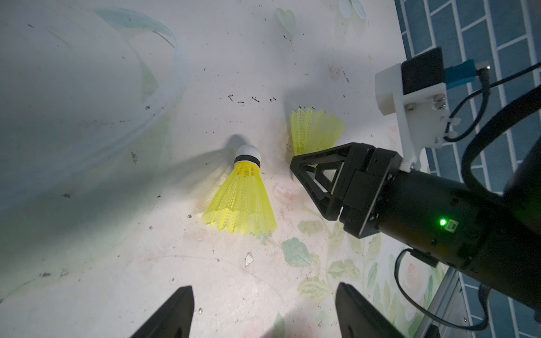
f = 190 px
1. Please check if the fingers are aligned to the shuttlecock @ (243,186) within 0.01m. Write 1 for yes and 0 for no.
0
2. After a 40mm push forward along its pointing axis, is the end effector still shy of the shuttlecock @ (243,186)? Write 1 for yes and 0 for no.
1
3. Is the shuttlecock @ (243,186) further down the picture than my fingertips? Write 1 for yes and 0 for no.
0
